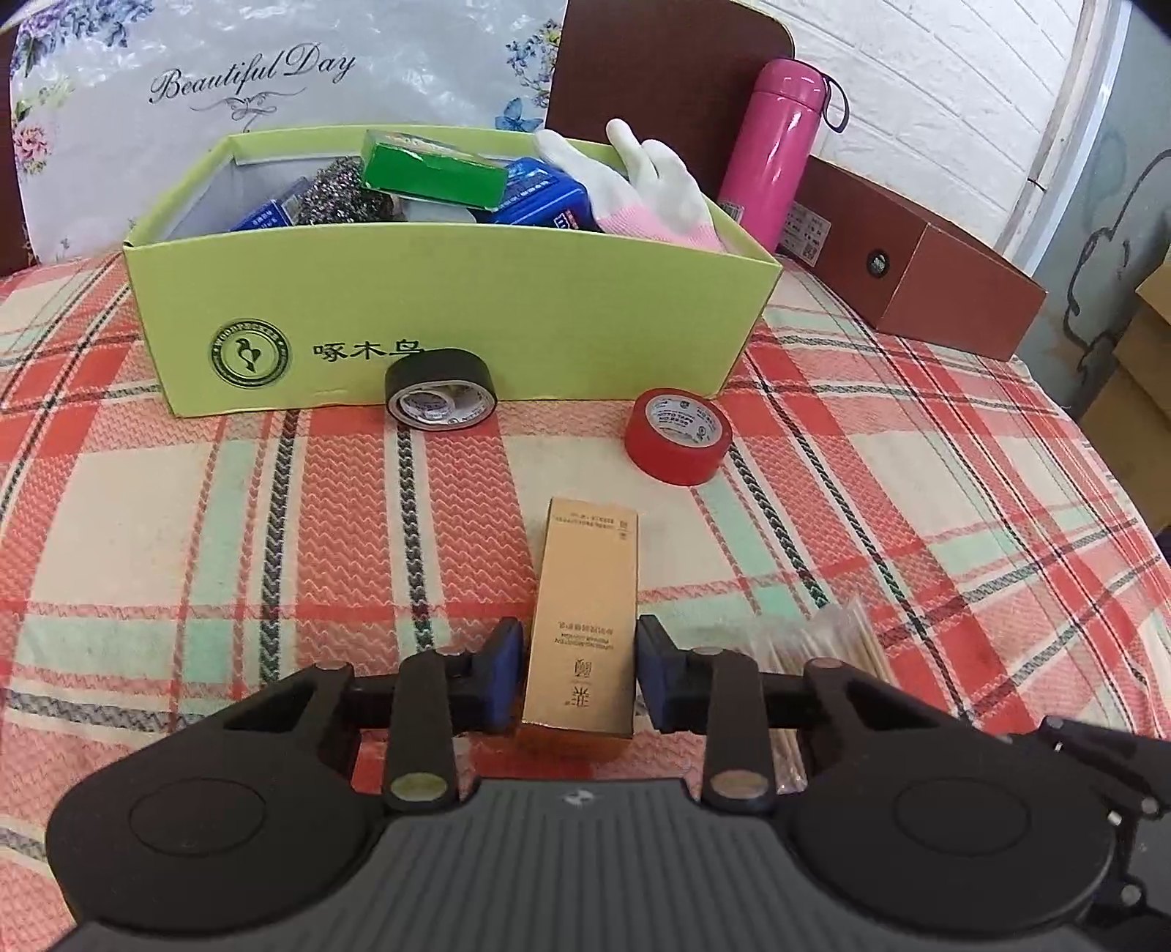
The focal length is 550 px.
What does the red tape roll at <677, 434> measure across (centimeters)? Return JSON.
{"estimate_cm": 4.4}
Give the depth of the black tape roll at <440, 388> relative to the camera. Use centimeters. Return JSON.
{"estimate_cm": 21.2}
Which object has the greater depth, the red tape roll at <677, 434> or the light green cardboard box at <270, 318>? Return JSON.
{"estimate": "red tape roll"}
